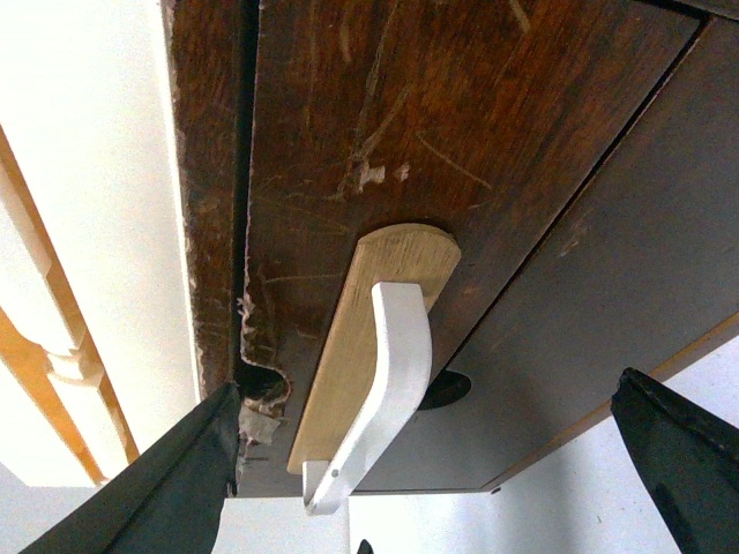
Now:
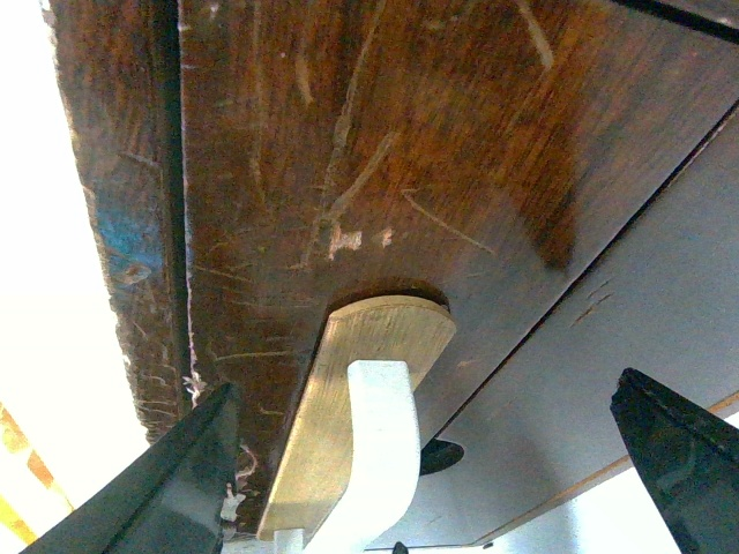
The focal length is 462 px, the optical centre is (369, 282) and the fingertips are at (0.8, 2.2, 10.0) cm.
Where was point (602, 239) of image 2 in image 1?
[578, 176]
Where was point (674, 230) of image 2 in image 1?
[639, 169]
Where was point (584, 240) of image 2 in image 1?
[564, 176]
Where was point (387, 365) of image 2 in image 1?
[404, 287]
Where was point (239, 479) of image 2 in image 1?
[275, 406]
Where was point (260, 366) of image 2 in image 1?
[300, 289]
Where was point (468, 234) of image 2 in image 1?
[468, 170]
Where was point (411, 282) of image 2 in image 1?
[424, 211]
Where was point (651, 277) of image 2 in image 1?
[623, 212]
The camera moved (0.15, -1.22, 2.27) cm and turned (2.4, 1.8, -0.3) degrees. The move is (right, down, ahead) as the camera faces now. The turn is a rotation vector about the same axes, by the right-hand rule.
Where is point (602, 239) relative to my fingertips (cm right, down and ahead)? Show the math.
Match in image 1: (578, 176)
Lens distortion: small
With the camera's turn undone = (578, 176) rotated by (-2.4, -1.8, 0.3) degrees = (560, 199)
Parallax in x = 560 - 602 = -42 px
Pixels from centre = 560 - 369 = 191 px
Depth = (focal length * move right - pixels from centre * move ahead) / parallax = (462 * 0.15 - 191 * 2.27) / (-42) = (69.3 - 433.57) / (-42) = -364.27 / (-42) = 8.7 cm
Right of the camera = (x - centre x) * depth / focal length = (602 - 369) * 8.7 / 462 = 4.4 cm
Down from the camera = (y - centre y) * depth / focal length = (239 - 282) * 8.7 / 462 = -0.8 cm
From the fingertips = (right, down, depth) - fingertips = (4.4, -0.8, 8.7) - (0.8, 2.2, 10.0) = (3.6, -3.0, -1.3) cm
Is that point where the fingertips would close? no
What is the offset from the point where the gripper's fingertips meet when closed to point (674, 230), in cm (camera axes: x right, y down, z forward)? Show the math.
Match in image 1: (639, 169)
Lens distortion: small
With the camera's turn undone = (639, 169) rotated by (-2.4, -1.8, 0.3) degrees = (618, 192)
Parallax in x = 618 - 674 = -56 px
Pixels from centre = 618 - 369 = 249 px
Depth = (focal length * move right - pixels from centre * move ahead) / parallax = (462 * 0.15 - 249 * 2.27) / (-56) = (69.3 - 565.23) / (-56) = -495.93 / (-56) = 8.9 cm
Right of the camera = (x - centre x) * depth / focal length = (674 - 369) * 8.9 / 462 = 5.9 cm
Down from the camera = (y - centre y) * depth / focal length = (230 - 282) * 8.9 / 462 = -1.0 cm
From the fingertips = (right, down, depth) - fingertips = (5.9, -1.0, 8.9) - (0.8, 2.2, 10.0) = (5.1, -3.2, -1.1) cm
Is that point where the fingertips would close? no
